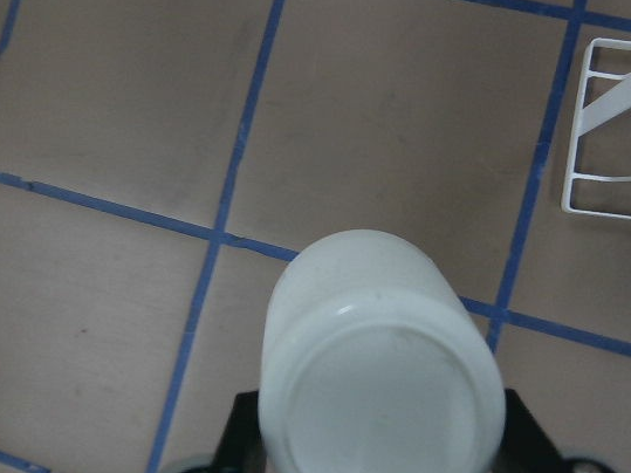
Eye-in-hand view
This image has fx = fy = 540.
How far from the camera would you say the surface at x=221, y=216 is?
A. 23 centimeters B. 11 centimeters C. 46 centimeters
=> C
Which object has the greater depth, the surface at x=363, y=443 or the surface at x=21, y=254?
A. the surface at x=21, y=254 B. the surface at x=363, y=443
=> A
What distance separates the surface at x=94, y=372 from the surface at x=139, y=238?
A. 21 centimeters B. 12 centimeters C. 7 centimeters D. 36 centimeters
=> B
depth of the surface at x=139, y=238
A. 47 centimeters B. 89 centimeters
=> A
